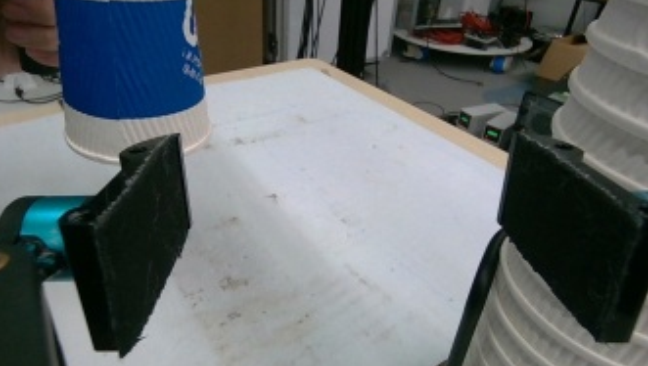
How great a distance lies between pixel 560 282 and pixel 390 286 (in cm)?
24.8

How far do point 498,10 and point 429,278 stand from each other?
12.124 ft

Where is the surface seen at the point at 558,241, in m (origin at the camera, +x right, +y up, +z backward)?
(0.048, -0.012, -0.089)

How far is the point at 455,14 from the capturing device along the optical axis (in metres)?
3.304

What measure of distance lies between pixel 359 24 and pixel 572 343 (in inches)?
58.56

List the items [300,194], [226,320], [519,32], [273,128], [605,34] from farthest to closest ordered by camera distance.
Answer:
1. [519,32]
2. [273,128]
3. [300,194]
4. [226,320]
5. [605,34]

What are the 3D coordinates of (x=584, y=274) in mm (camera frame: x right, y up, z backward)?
(49, -17, -82)

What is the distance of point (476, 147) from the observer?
535mm

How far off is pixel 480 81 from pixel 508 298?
9.741 feet

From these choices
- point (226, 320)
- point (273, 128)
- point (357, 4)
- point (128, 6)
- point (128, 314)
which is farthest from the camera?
point (357, 4)

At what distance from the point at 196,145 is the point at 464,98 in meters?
2.585

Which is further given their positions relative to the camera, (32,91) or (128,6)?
(32,91)

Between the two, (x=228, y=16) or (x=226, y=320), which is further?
(x=228, y=16)

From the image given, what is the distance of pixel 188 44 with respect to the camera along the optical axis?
0.203 metres

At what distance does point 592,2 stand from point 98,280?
149.84 inches

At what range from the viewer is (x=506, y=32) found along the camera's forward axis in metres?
3.164

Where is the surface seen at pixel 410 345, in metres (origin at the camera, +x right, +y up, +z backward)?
(0.057, -0.109, -0.287)

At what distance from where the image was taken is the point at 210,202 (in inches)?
15.88

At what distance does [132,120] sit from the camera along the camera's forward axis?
19.5cm

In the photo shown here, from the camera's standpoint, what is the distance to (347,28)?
1.514m

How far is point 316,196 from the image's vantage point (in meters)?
0.422

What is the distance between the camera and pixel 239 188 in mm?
425

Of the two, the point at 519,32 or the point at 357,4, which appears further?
the point at 519,32
